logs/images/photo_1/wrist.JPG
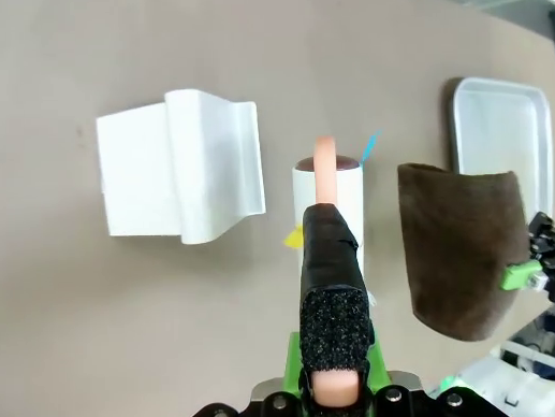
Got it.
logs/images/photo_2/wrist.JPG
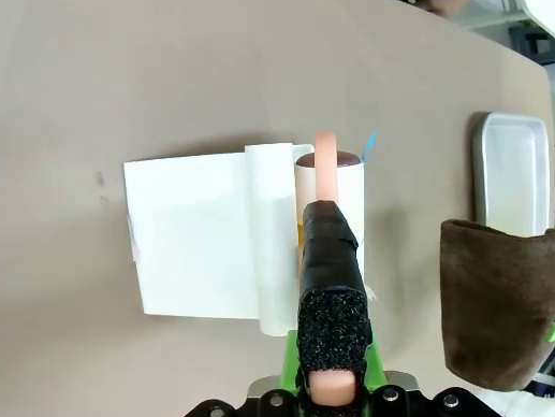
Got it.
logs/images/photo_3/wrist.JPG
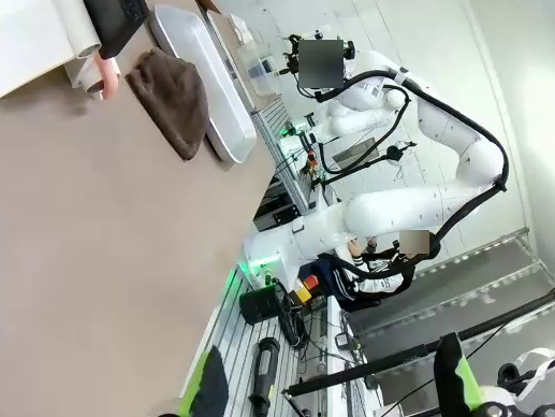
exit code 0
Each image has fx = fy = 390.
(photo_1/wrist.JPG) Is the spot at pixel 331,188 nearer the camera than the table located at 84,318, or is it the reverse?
In the depth comparison of the spot at pixel 331,188 and the table located at 84,318, the closer one is the spot at pixel 331,188.
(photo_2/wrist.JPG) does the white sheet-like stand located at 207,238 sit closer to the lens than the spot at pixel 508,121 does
Yep.
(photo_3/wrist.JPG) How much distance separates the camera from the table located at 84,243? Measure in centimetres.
The depth of the table located at 84,243 is 33.1 cm.
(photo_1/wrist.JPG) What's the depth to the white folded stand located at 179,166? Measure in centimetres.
The z-distance from the camera to the white folded stand located at 179,166 is 26.4 cm.
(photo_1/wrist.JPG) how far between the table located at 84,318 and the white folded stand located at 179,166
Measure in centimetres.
The white folded stand located at 179,166 lies at a distance from the table located at 84,318 of about 17.7 cm.
